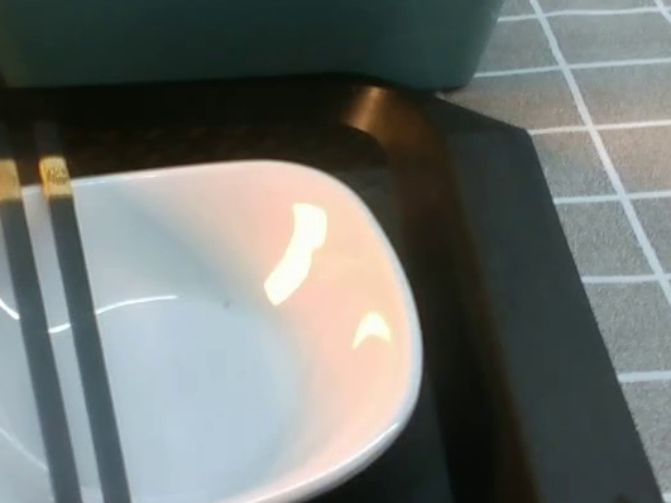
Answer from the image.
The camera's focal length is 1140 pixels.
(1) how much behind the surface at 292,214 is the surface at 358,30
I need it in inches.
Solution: Approx. 2.9in
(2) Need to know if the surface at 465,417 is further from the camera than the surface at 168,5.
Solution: No
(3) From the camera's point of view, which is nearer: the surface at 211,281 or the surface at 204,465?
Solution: The surface at 204,465
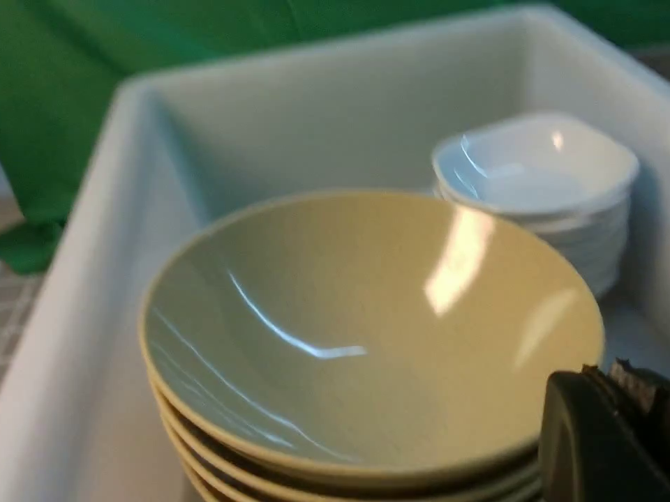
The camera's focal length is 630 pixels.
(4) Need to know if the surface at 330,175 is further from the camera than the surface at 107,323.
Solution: Yes
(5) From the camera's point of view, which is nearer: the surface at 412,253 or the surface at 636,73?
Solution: The surface at 412,253
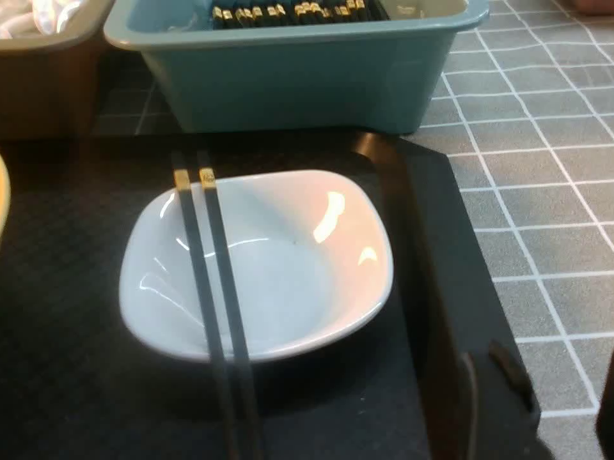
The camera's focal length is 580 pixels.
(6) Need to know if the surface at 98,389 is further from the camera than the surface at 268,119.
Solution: No
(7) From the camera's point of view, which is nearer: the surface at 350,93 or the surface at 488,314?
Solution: The surface at 488,314
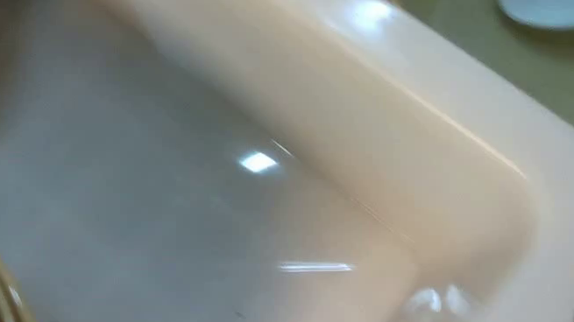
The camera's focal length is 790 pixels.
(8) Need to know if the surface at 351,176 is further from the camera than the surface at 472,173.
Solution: Yes
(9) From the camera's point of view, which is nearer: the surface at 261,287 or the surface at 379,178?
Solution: The surface at 379,178
